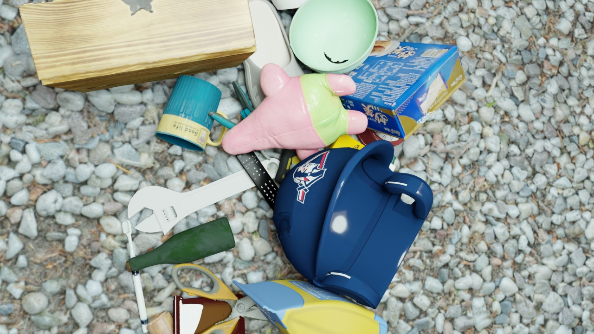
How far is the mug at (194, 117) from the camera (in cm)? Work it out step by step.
Opposite edges: (207, 81), (182, 147)
Physical size parallel to the image plane ≈ 12.1 cm
Size in pixels = √((207 − 182)² + (147 − 81)²) = 71 px
Focal length ≈ 430 px
Depth = focal length × physical size ÷ size in pixels = 430 × 12.1 ÷ 71 = 73.3 cm
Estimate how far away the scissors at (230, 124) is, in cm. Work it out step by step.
Opposite edges: (234, 81), (243, 163)
Physical size parallel to the image plane ≈ 14.3 cm
Size in pixels = √((243 − 234)² + (163 − 81)²) = 82 px
Depth = focal length × physical size ÷ size in pixels = 430 × 14.3 ÷ 82 = 75.0 cm
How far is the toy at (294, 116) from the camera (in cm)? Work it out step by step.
Opposite edges: (238, 123), (363, 130)
Physical size parallel to the image plane ≈ 20.2 cm
Size in pixels = √((363 − 238)² + (130 − 123)²) = 125 px
Depth = focal length × physical size ÷ size in pixels = 430 × 20.2 ÷ 125 = 69.5 cm
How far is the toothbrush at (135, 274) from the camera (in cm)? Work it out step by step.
Opposite edges: (125, 220), (147, 332)
Physical size parallel to the image plane ≈ 18.8 cm
Size in pixels = √((147 − 125)² + (332 − 220)²) = 114 px
Depth = focal length × physical size ÷ size in pixels = 430 × 18.8 ÷ 114 = 70.9 cm
